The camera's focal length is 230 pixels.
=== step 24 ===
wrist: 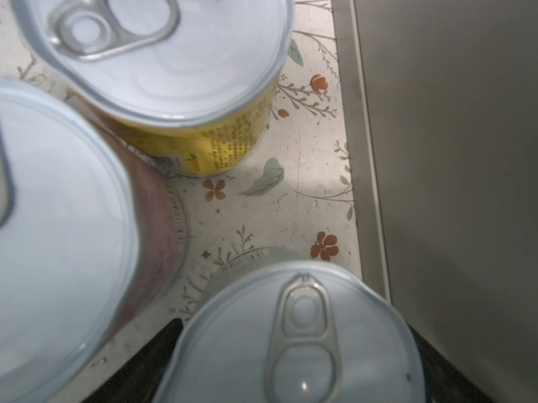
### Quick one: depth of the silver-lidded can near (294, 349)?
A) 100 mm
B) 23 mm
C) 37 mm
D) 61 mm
D) 61 mm

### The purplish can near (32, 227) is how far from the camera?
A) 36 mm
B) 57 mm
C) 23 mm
B) 57 mm

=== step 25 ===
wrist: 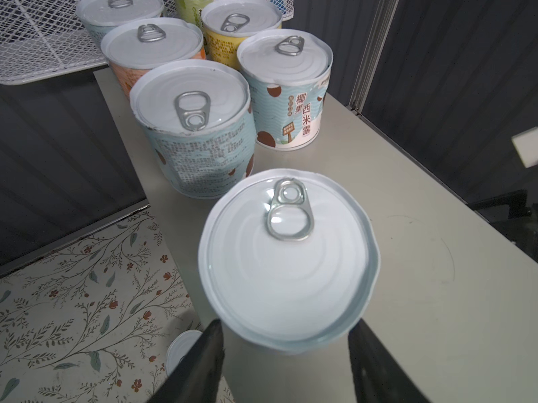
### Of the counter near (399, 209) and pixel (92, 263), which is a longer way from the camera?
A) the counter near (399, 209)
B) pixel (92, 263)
B) pixel (92, 263)

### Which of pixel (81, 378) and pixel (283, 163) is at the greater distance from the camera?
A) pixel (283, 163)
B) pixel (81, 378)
B) pixel (81, 378)

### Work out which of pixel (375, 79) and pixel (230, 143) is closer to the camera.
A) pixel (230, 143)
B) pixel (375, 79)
A) pixel (230, 143)

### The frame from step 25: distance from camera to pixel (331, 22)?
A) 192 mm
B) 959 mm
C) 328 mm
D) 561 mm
D) 561 mm

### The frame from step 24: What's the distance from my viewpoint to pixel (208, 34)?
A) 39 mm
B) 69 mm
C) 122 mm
B) 69 mm

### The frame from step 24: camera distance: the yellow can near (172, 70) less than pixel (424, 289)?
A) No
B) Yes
B) Yes

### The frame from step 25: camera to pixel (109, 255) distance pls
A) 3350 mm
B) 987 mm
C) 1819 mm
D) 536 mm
D) 536 mm

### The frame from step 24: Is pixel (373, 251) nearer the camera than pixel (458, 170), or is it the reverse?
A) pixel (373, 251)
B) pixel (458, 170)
B) pixel (458, 170)

